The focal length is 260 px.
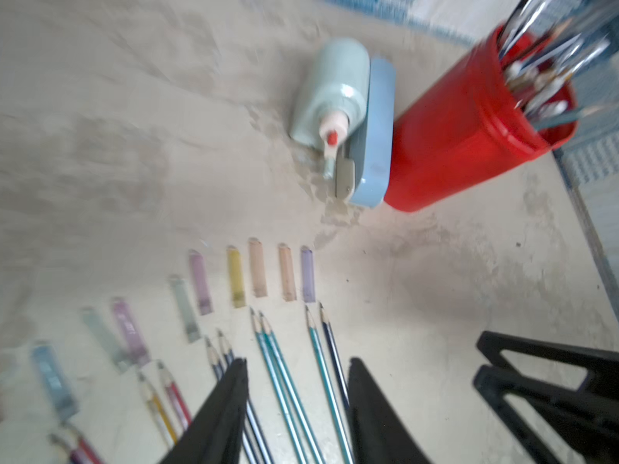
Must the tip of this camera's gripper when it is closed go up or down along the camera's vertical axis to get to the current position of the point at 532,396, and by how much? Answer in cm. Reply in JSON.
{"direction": "down", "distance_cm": 4.1}

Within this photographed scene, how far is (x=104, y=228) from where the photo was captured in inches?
7.95

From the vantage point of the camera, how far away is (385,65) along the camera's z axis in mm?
296

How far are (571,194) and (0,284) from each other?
0.83 m

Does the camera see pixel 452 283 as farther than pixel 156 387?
Yes

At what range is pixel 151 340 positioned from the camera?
0.639 feet

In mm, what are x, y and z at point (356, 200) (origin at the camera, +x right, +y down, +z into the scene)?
(47, -31, 273)

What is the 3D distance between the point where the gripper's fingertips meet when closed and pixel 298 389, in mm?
152

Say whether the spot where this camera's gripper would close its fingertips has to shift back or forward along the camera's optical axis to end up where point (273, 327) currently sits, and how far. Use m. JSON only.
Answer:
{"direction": "forward", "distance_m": 0.136}

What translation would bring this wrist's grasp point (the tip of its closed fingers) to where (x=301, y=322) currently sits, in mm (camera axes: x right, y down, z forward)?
(-5, 31, 147)

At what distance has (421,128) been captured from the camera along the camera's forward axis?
0.825 feet

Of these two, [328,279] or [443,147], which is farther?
[328,279]

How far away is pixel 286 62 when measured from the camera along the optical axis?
328 millimetres

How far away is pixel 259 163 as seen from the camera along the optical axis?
0.27 meters

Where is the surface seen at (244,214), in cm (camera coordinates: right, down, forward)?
(-6.4, -1.6, 25.1)

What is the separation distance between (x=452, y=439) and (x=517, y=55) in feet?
1.10

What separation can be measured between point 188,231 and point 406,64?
1.409 feet

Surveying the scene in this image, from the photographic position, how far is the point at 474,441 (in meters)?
0.29

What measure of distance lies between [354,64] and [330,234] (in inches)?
6.08

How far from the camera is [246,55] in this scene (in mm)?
307

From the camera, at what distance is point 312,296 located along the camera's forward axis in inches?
10.04

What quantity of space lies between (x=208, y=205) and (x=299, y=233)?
0.09 meters

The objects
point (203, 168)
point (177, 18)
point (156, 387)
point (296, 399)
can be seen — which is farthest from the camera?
point (177, 18)

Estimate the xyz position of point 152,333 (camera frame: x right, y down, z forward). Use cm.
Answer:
(-12.1, 7.3, 19.6)

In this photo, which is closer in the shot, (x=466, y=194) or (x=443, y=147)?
(x=443, y=147)

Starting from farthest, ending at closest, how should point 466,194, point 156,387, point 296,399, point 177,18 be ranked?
point 466,194
point 177,18
point 296,399
point 156,387

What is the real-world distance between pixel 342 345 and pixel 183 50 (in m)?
0.34
